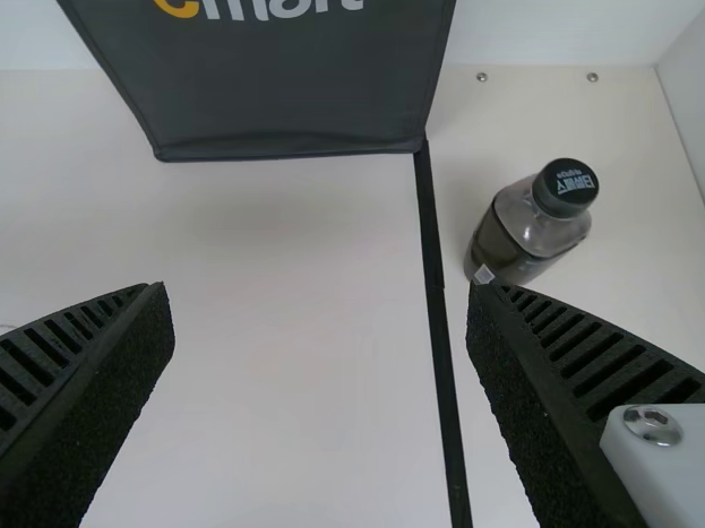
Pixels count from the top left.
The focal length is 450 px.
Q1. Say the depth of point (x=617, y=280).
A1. 18 inches

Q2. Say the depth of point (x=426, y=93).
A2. 17 inches

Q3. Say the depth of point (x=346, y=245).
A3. 18 inches

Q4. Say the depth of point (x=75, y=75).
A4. 21 inches

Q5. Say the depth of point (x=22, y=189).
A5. 19 inches

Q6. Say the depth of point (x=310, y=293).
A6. 17 inches

